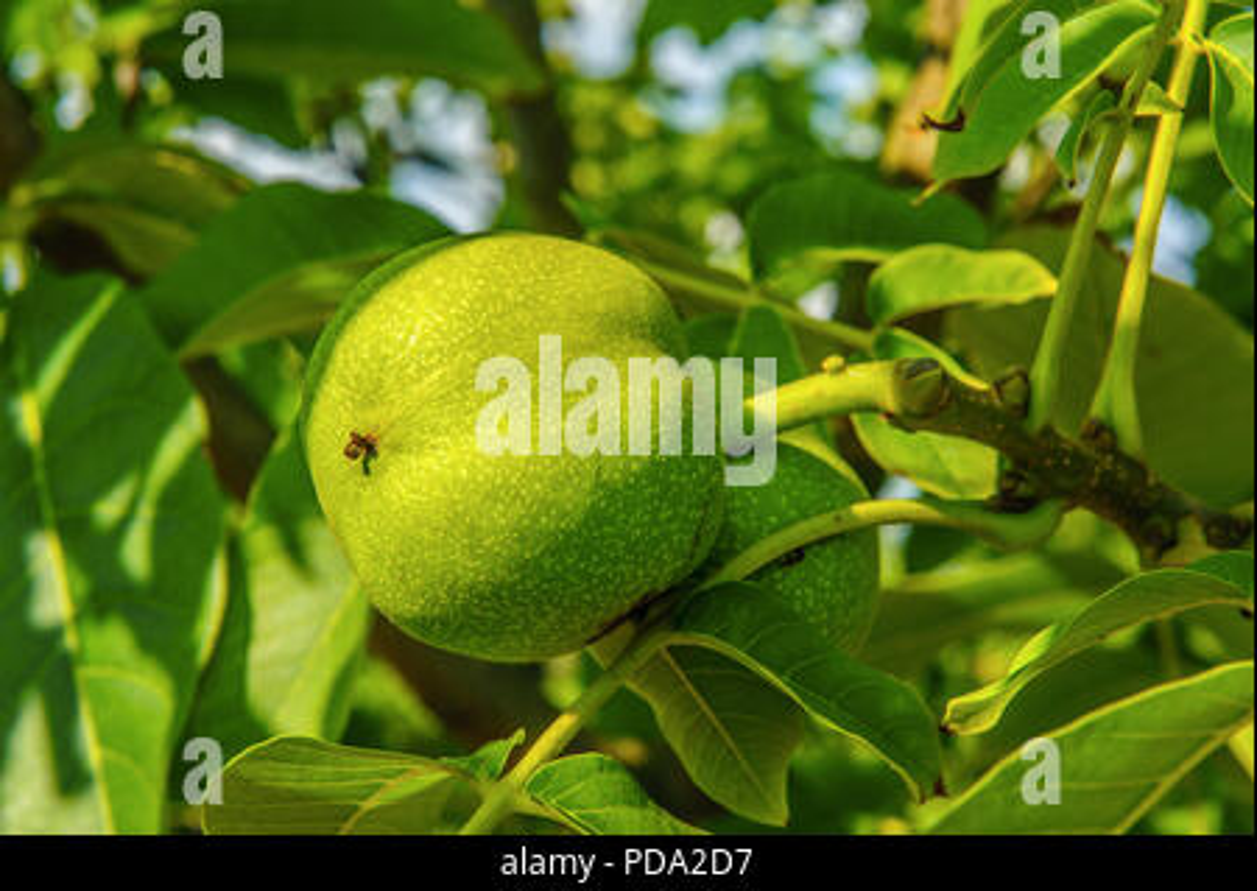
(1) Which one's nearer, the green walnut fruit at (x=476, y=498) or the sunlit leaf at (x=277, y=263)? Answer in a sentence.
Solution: Between the green walnut fruit at (x=476, y=498) and the sunlit leaf at (x=277, y=263), the lens is nearest to the green walnut fruit.
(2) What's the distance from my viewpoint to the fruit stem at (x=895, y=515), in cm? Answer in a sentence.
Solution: As far as I can tell, the fruit stem at (x=895, y=515) is 23.4 cm from the camera.
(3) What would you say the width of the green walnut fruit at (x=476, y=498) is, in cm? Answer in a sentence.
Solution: The breadth of the green walnut fruit at (x=476, y=498) is about 4.4 cm.
